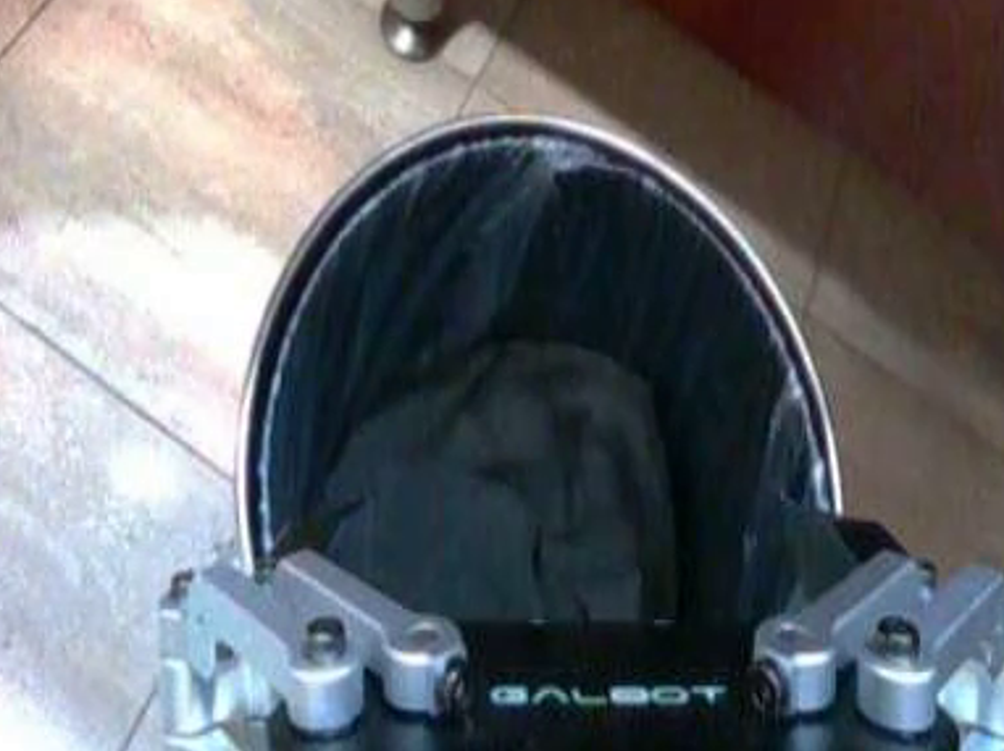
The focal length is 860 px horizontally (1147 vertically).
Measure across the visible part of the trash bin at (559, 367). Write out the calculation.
Actual size ≈ 22.2 cm
Opposite edges: (256, 352), (815, 380)
Apparent size = √((815 − 256)² + (380 − 352)²) = 560 px
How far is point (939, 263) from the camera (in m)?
0.73
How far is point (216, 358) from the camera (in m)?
0.58
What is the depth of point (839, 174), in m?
0.75
